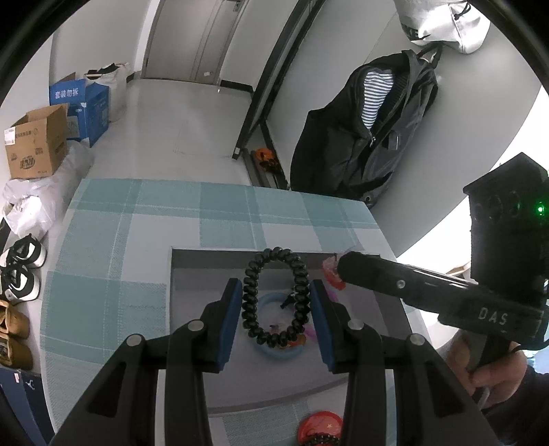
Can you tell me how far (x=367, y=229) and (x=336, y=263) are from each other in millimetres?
214

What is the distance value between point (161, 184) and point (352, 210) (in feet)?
0.941

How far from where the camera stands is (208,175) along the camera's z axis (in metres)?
0.878

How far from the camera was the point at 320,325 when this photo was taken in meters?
0.087

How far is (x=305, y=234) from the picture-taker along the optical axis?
259 millimetres

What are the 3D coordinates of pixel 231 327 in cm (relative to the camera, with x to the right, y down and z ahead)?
(-1.9, 4.1, 8.6)

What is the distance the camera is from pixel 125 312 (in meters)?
0.128

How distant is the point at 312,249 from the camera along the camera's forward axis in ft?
0.814

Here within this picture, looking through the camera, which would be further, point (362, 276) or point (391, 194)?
point (391, 194)

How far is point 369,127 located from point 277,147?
85.6 cm

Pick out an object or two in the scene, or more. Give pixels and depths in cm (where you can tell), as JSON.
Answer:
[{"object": "black beaded bracelet", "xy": [275, 302]}, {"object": "grey tray", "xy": [222, 385], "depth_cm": 12.3}, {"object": "light blue ring", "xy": [280, 353]}, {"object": "teal checked tablecloth", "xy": [113, 240], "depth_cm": 15.6}, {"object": "trinket", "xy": [331, 273], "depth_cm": 13.1}]

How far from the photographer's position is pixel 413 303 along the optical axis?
0.090 m

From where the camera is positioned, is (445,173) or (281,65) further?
(281,65)

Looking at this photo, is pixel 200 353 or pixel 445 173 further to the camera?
pixel 445 173

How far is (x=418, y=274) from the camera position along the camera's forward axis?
0.306 feet

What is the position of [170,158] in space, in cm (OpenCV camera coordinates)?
(-48.6, -35.4, 86.1)

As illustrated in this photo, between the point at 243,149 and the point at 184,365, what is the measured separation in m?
1.119

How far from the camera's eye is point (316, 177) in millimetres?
444
